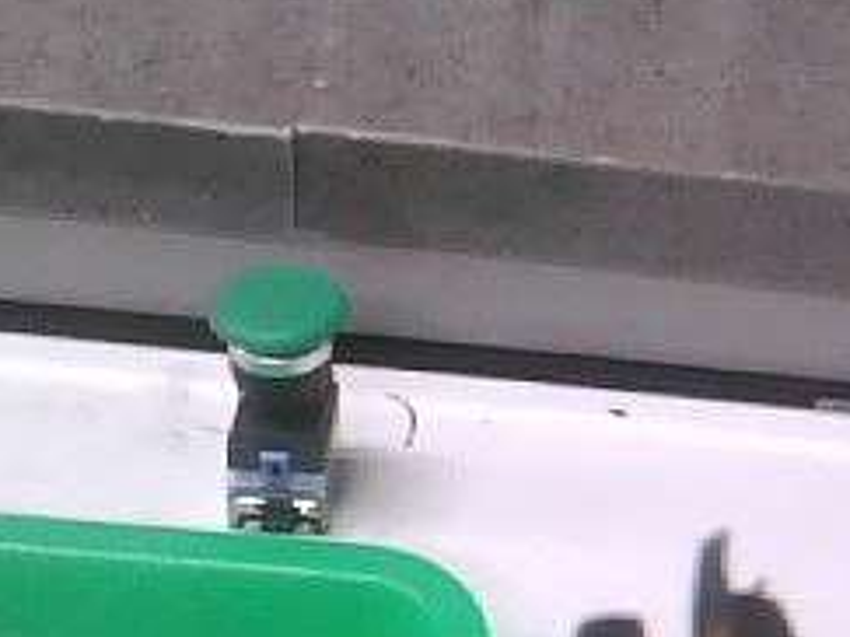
Query: Grasp planning: width of the green button (centimetres)? Reply in plain English.
Result: Side to side, the width of the green button is about 3.6 cm.
Query: Compute the depth of the green button in camera coordinates. Answer in centimetres. Reply in plain English.
Result: From the lens, the green button is about 48.6 cm away.
